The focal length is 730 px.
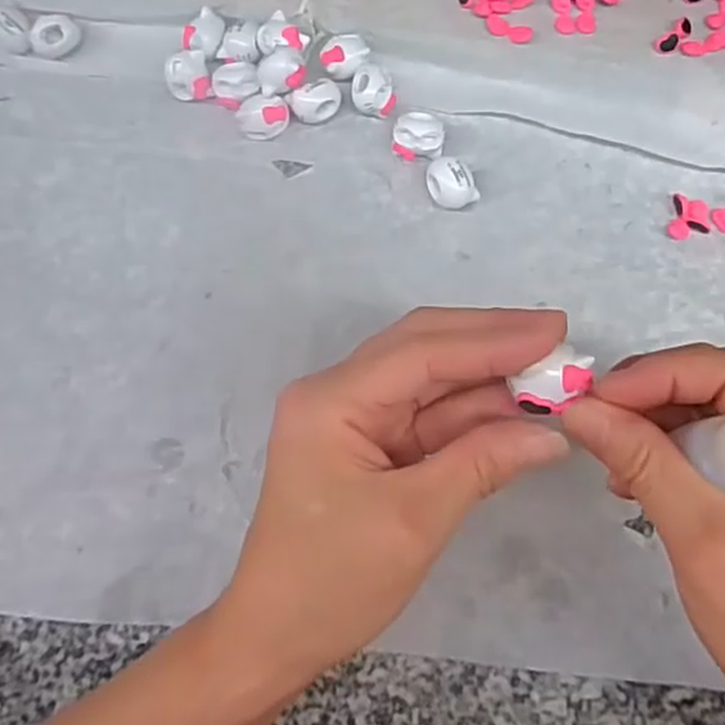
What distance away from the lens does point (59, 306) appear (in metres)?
0.363

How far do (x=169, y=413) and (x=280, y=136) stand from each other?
0.144m

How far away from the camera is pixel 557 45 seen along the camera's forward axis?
13.61 inches

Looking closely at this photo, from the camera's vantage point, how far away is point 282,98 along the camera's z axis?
35.2 centimetres

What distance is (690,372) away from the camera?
226mm

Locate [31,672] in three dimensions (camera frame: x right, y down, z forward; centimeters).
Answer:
(-13.2, 11.9, 34.4)

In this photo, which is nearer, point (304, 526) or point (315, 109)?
point (304, 526)

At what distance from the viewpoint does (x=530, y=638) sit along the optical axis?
33.2cm

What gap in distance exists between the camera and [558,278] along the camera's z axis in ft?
1.140

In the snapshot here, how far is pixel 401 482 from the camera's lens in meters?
0.225

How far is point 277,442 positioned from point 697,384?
12.8 centimetres

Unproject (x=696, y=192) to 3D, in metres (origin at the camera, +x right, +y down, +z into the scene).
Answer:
(0.167, -0.085, 0.348)

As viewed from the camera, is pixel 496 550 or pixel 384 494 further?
pixel 496 550

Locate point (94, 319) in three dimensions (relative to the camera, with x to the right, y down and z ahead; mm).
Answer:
(-126, -24, 360)

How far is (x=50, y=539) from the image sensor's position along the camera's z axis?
1.142 ft

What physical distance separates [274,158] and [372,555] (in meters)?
0.218

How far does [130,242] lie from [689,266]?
273 millimetres

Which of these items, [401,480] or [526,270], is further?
[526,270]

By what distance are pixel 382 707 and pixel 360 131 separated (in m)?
0.254

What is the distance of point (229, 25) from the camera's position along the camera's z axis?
0.362 meters

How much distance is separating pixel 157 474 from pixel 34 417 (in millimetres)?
64
